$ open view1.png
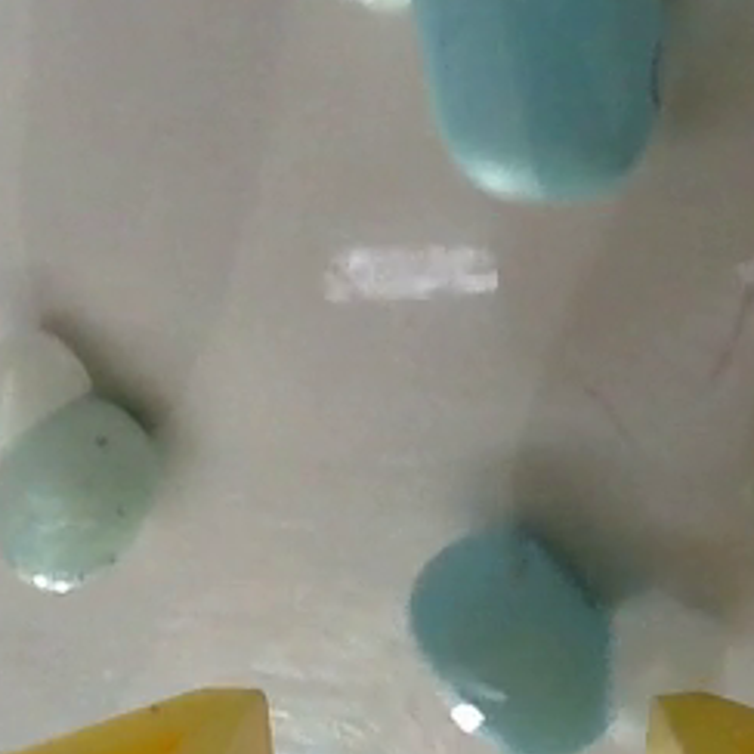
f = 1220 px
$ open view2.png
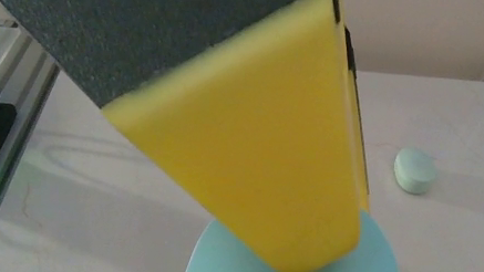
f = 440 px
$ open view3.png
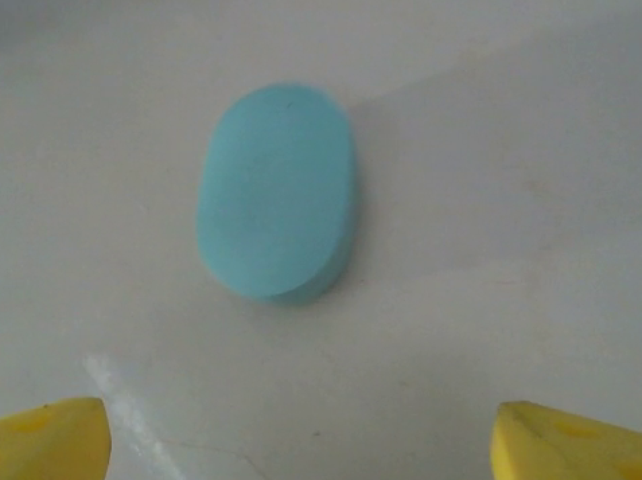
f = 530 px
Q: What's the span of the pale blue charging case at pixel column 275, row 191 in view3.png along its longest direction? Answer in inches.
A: 2.4 in end to end.
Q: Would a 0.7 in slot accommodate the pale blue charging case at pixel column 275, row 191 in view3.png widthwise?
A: No.
